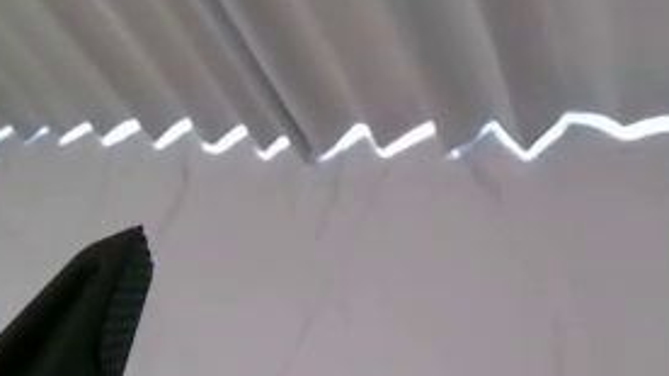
Need depth of pixel (597,255) from the camera.
Answer: 1.34 metres.
From pixel (321,197), how far is pixel (284,260)?
Answer: 0.17 metres.
At what distance from the camera does pixel (224,27) appear?
Answer: 1.65 metres.
What's the camera's distance to pixel (110,124)?
Answer: 2.18 metres.
Check whether the distance from the camera to pixel (321,197) is below 3 metres.
Answer: Yes.
Would you say pixel (284,260) lies more than 1 metre from where the camera is?
Answer: Yes.
How far is pixel (231,258) from me, looking through this camera?
Answer: 1.72 metres.
